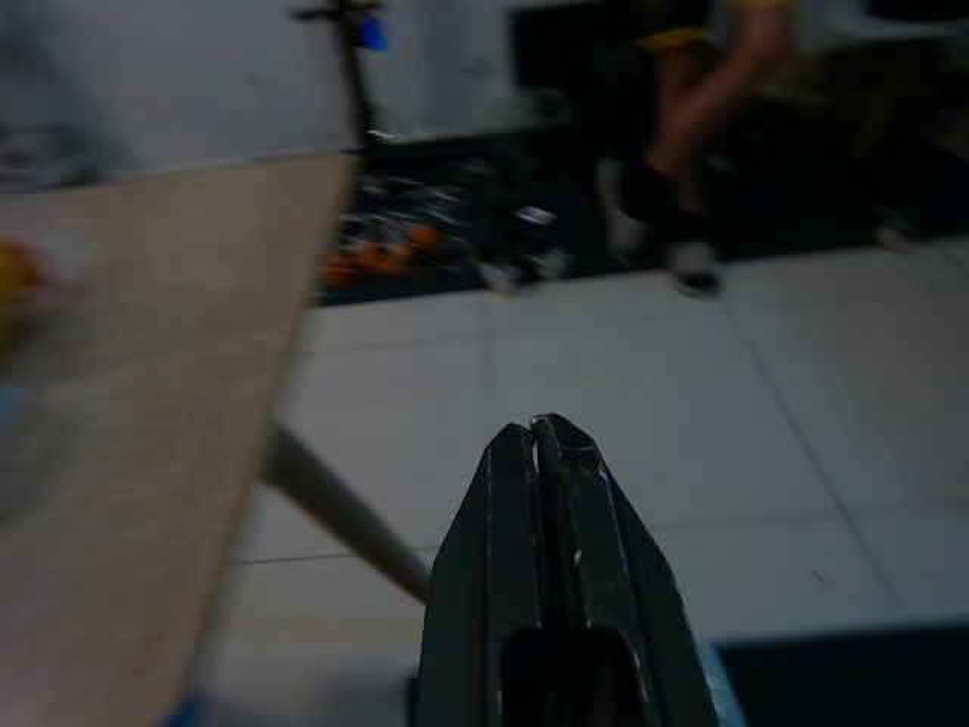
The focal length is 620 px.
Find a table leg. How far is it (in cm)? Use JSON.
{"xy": [297, 470], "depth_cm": 49.5}
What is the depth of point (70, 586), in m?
0.220
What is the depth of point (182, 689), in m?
0.192
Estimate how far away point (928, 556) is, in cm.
89.1
